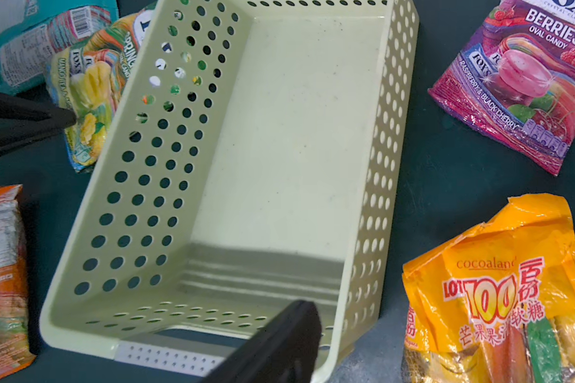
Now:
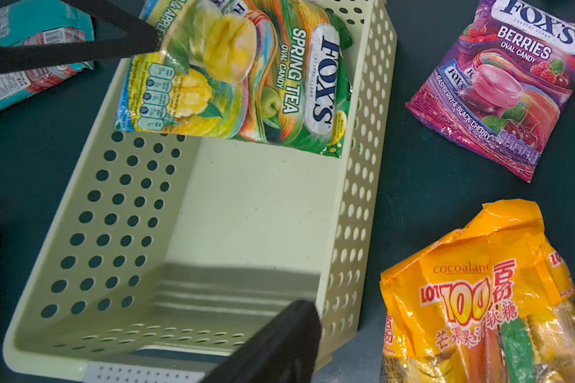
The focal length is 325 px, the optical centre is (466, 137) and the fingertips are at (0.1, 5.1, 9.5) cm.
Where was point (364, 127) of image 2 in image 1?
[386, 114]
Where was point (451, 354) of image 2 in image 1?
[474, 350]
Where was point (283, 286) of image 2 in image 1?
[305, 272]
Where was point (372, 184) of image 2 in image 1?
[393, 173]
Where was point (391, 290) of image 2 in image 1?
[413, 283]
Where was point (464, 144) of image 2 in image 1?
[489, 134]
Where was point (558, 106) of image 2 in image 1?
out of view
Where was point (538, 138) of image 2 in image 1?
[567, 129]
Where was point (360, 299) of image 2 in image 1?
[381, 288]
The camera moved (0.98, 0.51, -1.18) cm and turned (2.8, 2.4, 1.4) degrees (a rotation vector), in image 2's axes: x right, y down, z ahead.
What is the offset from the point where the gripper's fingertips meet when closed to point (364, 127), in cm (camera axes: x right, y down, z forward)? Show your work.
In image 1: (386, 114)
Lens distortion: small
Corrected for the turn = (386, 114) rotated by (-2.8, -2.4, -1.4) degrees = (371, 132)
Parallax in x = 371 - 364 = 7 px, too small to triangulate
Depth ~ 27.1 cm
Right of the camera = (x - centre x) * depth / focal length = (364 - 466) * 27.1 / 325 = -8.5 cm
Down from the camera = (y - centre y) * depth / focal length = (127 - 137) * 27.1 / 325 = -0.8 cm
Offset = (right, down, depth) - fingertips = (-8.5, -0.8, 27.1) - (0.1, 5.1, 9.5) = (-8.6, -5.9, 17.6) cm
Between the fingers? no
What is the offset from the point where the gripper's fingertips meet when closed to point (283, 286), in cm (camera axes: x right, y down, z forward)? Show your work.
In image 1: (305, 272)
Lens distortion: small
Corrected for the turn = (305, 272) rotated by (-2.8, -2.4, -1.4) degrees = (288, 299)
Parallax in y = 299 - 286 = 13 px
Pixels from centre = 299 - 137 = 162 px
Depth = (focal length * move down - pixels from centre * move ahead) / parallax = (325 * 0.51 - 162 * (-1.18)) / 13 = (165.75 - (-191.16)) / 13 = 356.91 / 13 = 27.5 cm
Right of the camera ~ -15.6 cm
Down from the camera ~ 11.9 cm
Offset = (right, down, depth) - fingertips = (-15.6, 11.9, 27.5) - (0.1, 5.1, 9.5) = (-15.7, 6.8, 18.0) cm
Between the fingers? no
